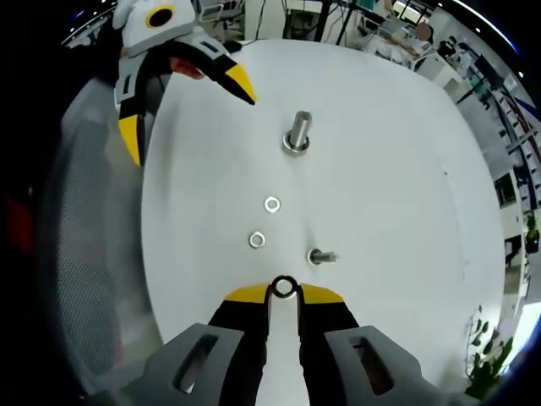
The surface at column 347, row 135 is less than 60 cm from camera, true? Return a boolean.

True

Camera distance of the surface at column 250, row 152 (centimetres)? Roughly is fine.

The camera is 23 cm from the surface at column 250, row 152.

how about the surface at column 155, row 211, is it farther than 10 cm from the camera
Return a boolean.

True

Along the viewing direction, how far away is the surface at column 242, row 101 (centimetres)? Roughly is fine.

Its depth is about 26 cm.

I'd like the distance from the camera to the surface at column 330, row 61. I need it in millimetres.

Approximately 332 mm.

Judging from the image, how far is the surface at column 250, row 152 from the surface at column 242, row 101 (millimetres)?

The distance is about 111 mm.

